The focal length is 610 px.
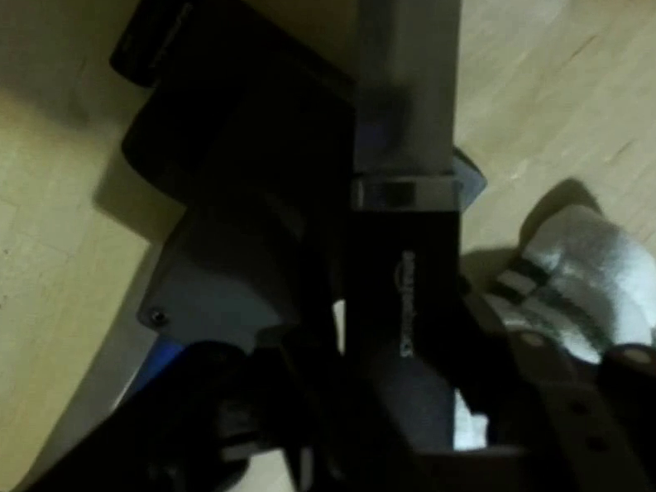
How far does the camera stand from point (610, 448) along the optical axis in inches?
3.64

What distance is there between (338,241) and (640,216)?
111 millimetres

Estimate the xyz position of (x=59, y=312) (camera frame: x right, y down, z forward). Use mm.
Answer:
(-100, 25, 217)

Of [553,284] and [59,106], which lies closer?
[59,106]

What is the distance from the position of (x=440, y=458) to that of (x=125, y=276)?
147 millimetres

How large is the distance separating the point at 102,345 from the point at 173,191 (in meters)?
0.091

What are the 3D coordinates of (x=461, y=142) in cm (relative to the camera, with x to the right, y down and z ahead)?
(4.2, -3.3, 19.9)

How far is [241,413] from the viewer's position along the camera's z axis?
116 millimetres

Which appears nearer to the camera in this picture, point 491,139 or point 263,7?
point 263,7

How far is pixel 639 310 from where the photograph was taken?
0.642 feet

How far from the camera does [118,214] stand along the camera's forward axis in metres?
0.202

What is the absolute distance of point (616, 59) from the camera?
19.0 centimetres

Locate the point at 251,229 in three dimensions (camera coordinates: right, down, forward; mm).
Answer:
(-22, -5, 167)

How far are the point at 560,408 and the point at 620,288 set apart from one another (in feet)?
0.345

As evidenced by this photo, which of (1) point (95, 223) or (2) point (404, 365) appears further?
(1) point (95, 223)

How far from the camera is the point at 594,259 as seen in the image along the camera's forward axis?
196mm

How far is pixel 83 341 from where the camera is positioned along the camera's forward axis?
22.4 centimetres

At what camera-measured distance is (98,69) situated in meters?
0.180

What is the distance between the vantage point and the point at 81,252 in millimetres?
207

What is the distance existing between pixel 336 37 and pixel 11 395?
18.5 centimetres

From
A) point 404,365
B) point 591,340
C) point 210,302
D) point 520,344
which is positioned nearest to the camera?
point 520,344

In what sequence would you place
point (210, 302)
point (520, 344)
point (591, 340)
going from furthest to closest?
point (591, 340) > point (210, 302) > point (520, 344)

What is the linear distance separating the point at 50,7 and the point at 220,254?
8.8 centimetres
